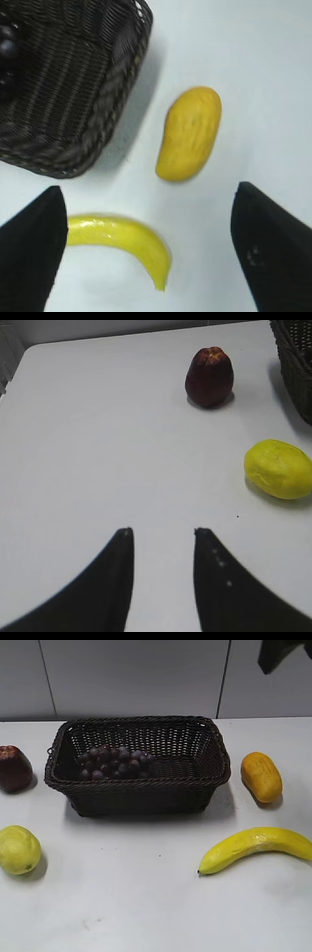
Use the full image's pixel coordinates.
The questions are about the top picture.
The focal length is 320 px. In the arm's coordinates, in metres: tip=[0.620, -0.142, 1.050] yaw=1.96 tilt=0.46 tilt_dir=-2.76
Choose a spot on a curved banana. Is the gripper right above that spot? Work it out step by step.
Curved banana: at (127, 240)
Where the gripper would land: (146, 172)
Gap right in the image ≈ -0.021 m
Gap up in the image ≈ -0.069 m
Image right, in the arm's axes = (cos(yaw), sin(yaw)) = (cos(1.96), sin(1.96)) = (-0.379, 0.925)
Image up, in the arm's axes = (-sin(yaw), cos(yaw)) = (-0.925, -0.379)
Move = gap right × image right + gap up × image up = -0.021 × (-0.379, 0.925) + (-0.069) × (-0.925, -0.379) = (0.072, 0.007) m
Goal = tip + move = (0.620, -0.142) + (0.072, 0.007) = (0.692, -0.135) m
Length of the move = √(0.072² + 0.007²) = 0.072 m
Lined up (within 0.02 m)? 0.072 ≥ 0.02, so no
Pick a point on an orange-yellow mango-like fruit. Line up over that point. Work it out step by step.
Orange-yellow mango-like fruit: at (189, 133)
Where the gripper would land: (146, 172)
Gap right in the image ≈ 0.043 m
Gap up in the image ≈ 0.043 m
Image right, in the arm's axes = (cos(yaw), sin(yaw)) = (cos(1.96), sin(1.96)) = (-0.379, 0.925)
Image up, in the arm's axes = (-sin(yaw), cos(yaw)) = (-0.925, -0.379)
Move = gap right × image right + gap up × image up = 0.043 × (-0.379, 0.925) + 0.043 × (-0.925, -0.379) = (-0.056, 0.023) m
Goal = tip + move = (0.620, -0.142) + (-0.056, 0.023) = (0.564, -0.119) m
Length of the move = √((-0.056)² + 0.023²) = 0.061 m
Lined up before moving (within 0.02 m)? 0.061 ≥ 0.02, so no
